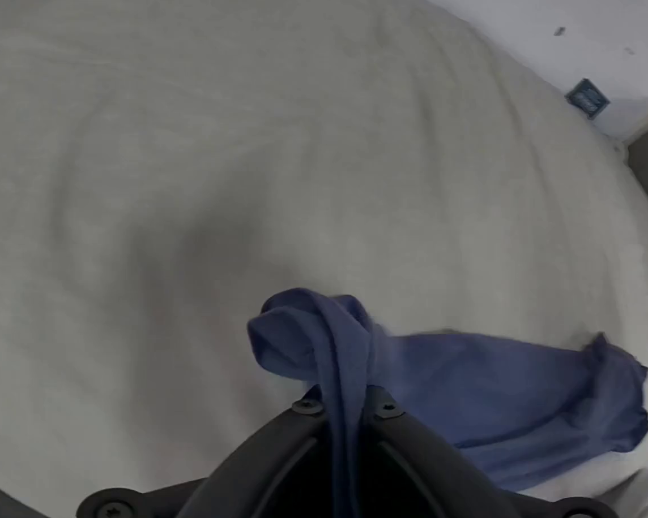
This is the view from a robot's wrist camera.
**Question:** Which one is farther, camera-wise: point <137, 94> or point <204, 405>?
**Answer:** point <137, 94>

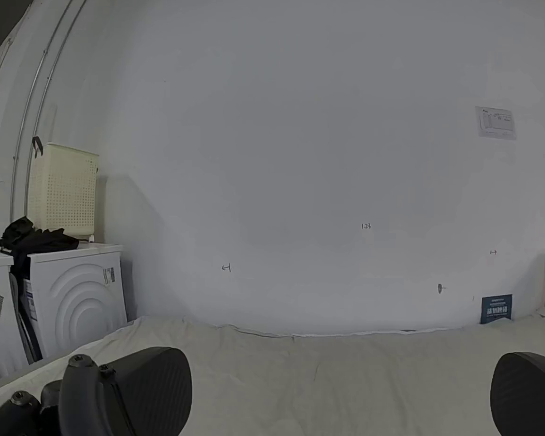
**Question:** Which one is farther, camera-wise: point <143, 106> or point <496, 41>?
**Answer:** point <143, 106>

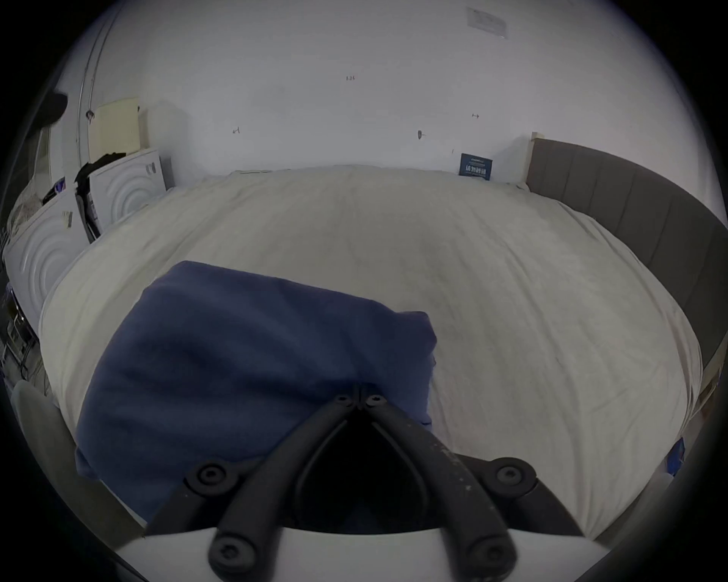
**Question:** Which one is farther, camera-wise: point <223, 142> or point <247, 186>?
**Answer:** point <223, 142>

